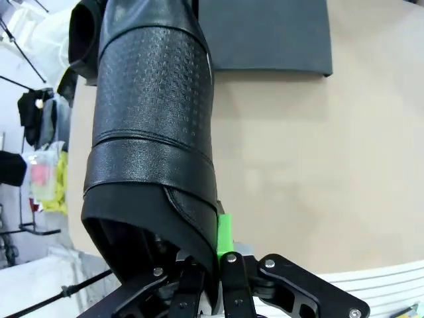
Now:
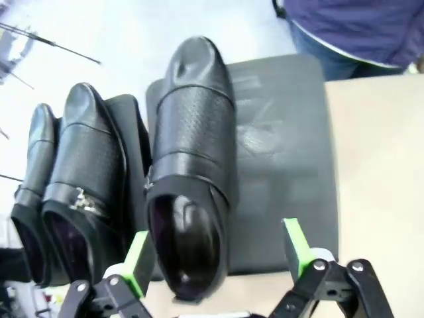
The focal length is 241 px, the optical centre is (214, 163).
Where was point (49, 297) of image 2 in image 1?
[36, 206]
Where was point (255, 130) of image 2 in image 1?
out of view
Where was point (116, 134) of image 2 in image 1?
out of view
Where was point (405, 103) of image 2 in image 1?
[384, 10]
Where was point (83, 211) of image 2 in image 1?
out of view
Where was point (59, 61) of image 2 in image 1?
out of view
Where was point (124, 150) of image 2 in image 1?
out of view
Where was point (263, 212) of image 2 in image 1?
[275, 23]
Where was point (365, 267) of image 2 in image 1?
on the gripper
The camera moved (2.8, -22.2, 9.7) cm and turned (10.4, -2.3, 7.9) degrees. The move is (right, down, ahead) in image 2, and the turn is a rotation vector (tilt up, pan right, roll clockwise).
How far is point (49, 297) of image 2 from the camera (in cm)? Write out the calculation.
Same point in image 1: (36, 206)
Lens distortion: too large to triangulate
Estimated depth ≈ 126.3 cm
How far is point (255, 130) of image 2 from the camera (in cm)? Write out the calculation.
Same point in image 1: out of view, so can't triangulate
Estimated depth ≈ 25.5 cm
